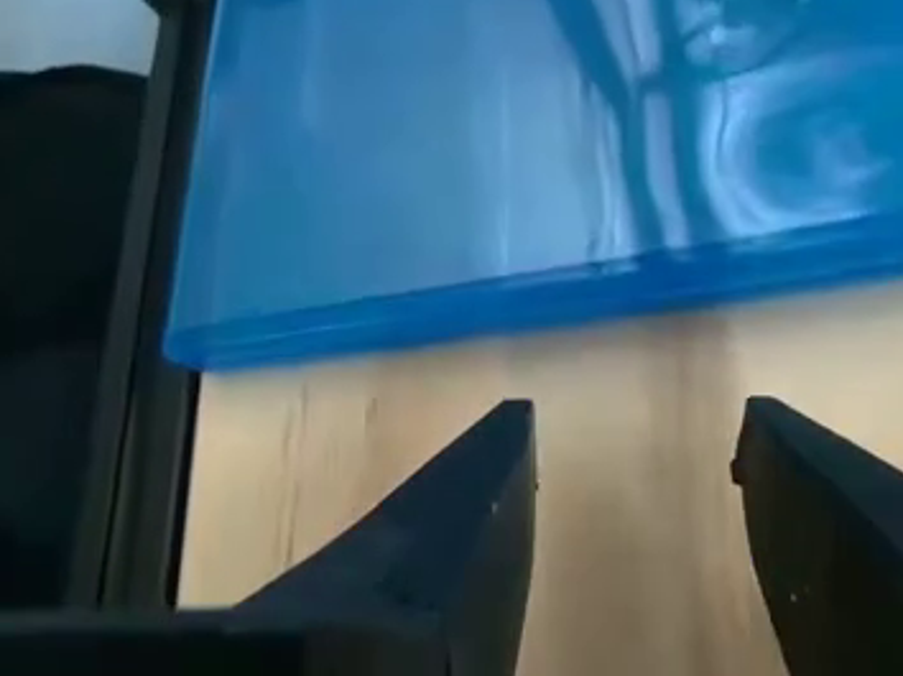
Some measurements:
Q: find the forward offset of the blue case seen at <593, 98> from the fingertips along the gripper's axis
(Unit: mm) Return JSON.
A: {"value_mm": 75}
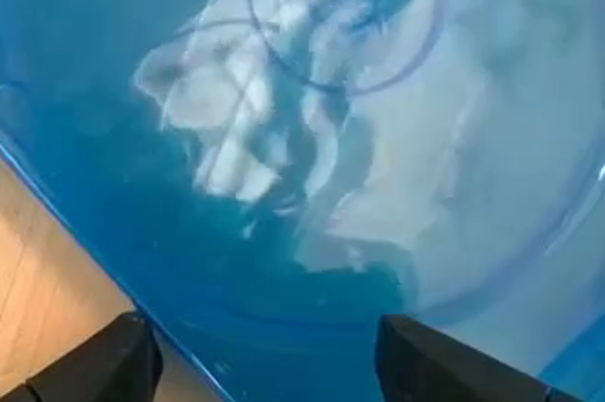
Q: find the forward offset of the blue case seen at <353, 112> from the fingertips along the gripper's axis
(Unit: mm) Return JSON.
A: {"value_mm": 28}
